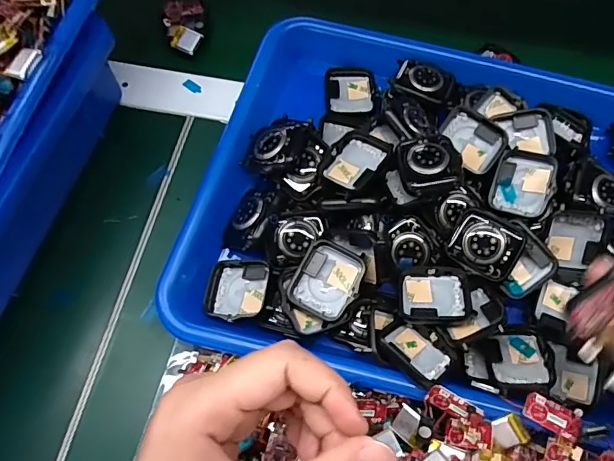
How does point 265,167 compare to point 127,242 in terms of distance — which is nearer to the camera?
point 265,167

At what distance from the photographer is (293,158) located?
0.295 metres

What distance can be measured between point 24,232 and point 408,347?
0.240 meters

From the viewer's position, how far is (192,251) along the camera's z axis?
0.296 m

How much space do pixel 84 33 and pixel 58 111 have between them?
0.051 meters

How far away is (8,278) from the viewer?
31.4 centimetres

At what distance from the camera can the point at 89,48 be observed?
319 mm

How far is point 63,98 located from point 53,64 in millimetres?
20

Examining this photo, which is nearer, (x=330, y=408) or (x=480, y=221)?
(x=330, y=408)

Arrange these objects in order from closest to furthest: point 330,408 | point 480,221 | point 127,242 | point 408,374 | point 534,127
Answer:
point 330,408 → point 408,374 → point 480,221 → point 534,127 → point 127,242

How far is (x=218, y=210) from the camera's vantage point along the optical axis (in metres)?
0.307

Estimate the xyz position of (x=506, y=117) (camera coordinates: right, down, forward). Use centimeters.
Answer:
(13.4, -7.5, 30.3)

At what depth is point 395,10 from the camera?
3.472 ft

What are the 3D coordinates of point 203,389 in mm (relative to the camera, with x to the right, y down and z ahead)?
(-34, 55, 167)

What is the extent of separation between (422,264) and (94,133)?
0.816ft

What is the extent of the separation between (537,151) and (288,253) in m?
0.177

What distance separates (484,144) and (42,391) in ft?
1.095

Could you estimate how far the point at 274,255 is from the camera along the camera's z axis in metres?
0.294

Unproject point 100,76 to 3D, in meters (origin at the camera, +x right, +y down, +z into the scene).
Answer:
(-0.133, -0.101, 0.340)

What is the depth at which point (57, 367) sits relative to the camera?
34.2cm

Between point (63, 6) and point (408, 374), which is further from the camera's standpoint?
point (63, 6)

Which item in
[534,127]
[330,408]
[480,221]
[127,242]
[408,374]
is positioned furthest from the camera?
[127,242]

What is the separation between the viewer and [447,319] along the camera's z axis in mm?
259
